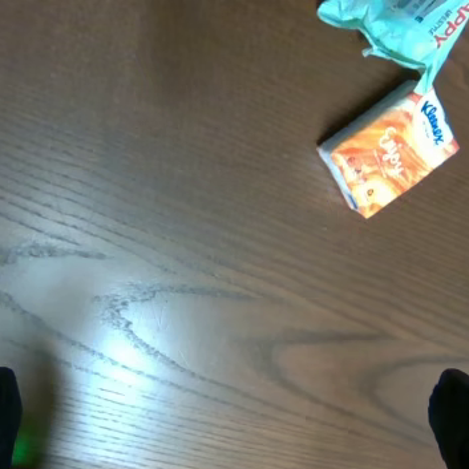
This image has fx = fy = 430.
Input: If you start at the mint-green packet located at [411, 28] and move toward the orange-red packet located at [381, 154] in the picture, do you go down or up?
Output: Down
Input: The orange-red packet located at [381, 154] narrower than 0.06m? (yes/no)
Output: No
